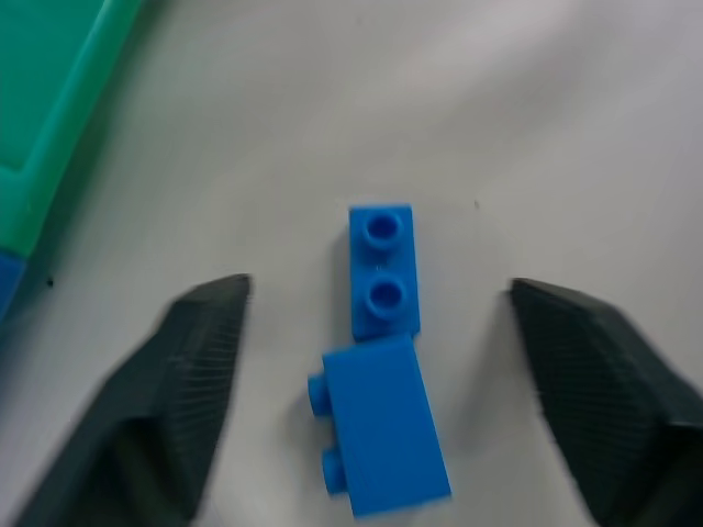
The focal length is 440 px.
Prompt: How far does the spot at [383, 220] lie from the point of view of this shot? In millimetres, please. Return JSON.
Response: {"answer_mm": 105}

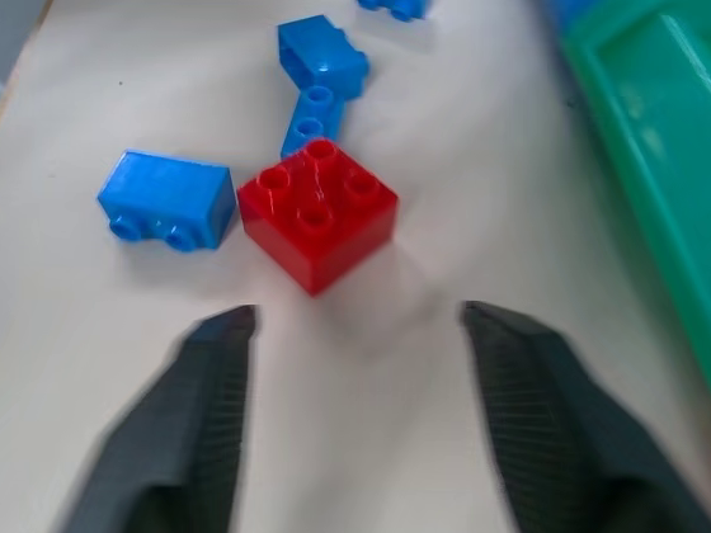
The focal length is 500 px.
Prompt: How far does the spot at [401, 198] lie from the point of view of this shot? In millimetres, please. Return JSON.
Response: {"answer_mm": 163}

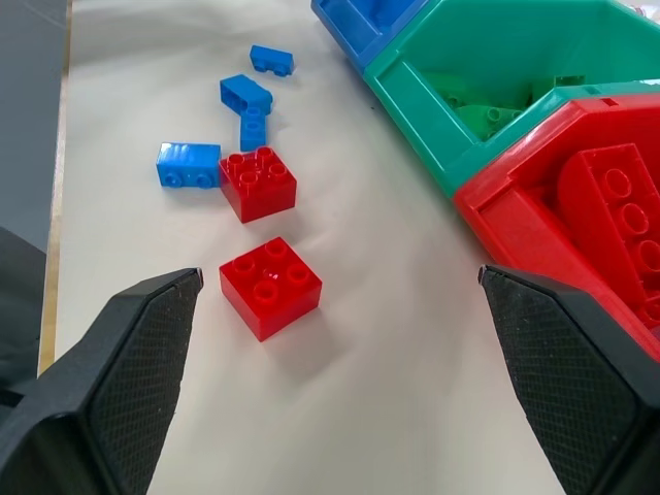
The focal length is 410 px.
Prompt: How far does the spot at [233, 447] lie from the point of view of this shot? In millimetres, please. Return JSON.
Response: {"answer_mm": 143}

